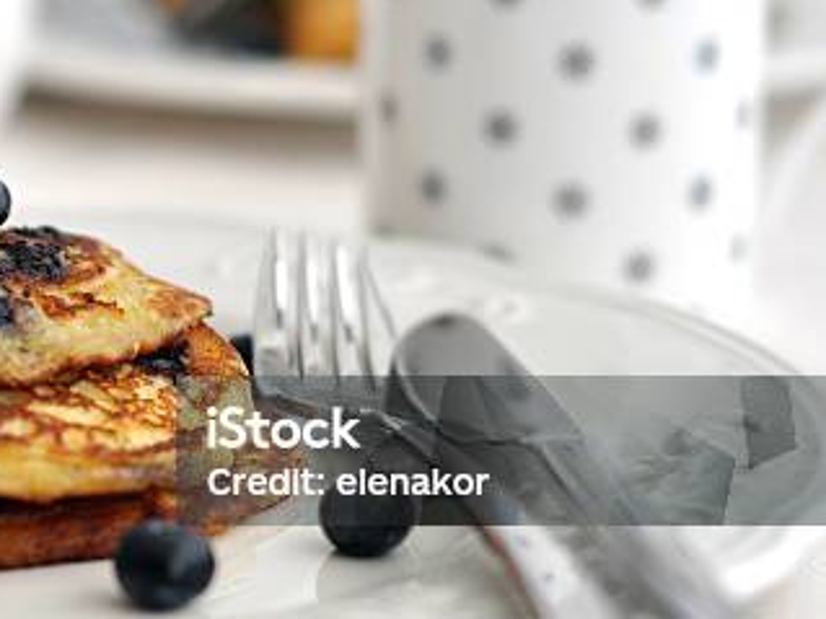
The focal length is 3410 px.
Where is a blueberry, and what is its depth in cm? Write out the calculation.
Pixel: (164, 565)
Edge pixels: (117, 560), (213, 568)
Size in the image = sqrt((213 - 117)^2 + (568 - 560)^2) = 96 px
Actual size: about 1.3 cm
Distance = focal length * actual size / size in the image = 3410 * 1.3 / 96 = 46.2 cm
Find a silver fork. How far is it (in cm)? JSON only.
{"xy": [348, 371], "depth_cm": 56.0}
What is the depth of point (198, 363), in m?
0.52
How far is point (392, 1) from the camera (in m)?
0.66
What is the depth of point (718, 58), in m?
0.63
